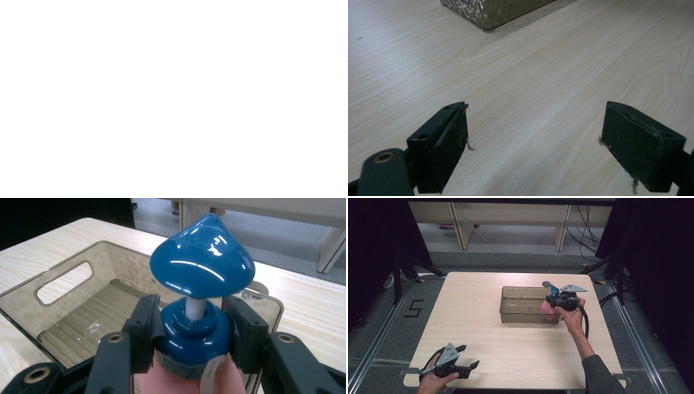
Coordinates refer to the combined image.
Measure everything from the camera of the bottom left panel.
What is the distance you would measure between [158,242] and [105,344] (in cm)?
39.2

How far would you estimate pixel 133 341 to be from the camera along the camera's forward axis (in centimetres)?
7.1

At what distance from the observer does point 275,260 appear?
155.3 centimetres

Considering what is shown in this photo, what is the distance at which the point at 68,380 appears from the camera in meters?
0.060

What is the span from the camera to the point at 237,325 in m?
0.080

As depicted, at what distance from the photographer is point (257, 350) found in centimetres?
7.2

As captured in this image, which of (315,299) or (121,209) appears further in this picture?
(121,209)

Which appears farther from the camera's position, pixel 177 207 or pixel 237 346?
pixel 177 207

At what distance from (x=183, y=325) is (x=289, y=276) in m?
0.321

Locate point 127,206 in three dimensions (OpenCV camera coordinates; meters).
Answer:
(-0.338, -0.660, 1.304)

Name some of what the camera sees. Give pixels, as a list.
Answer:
- pink pump bottle (192, 378)

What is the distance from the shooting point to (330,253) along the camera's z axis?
128.1 cm

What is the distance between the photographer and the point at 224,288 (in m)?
0.056

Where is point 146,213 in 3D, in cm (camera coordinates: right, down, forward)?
(-36.3, -113.6, 245.0)

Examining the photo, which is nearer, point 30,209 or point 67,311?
point 67,311

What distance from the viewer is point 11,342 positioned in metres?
0.240

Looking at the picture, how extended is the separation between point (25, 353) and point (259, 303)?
29.1 centimetres

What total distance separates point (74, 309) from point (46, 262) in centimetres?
18.6
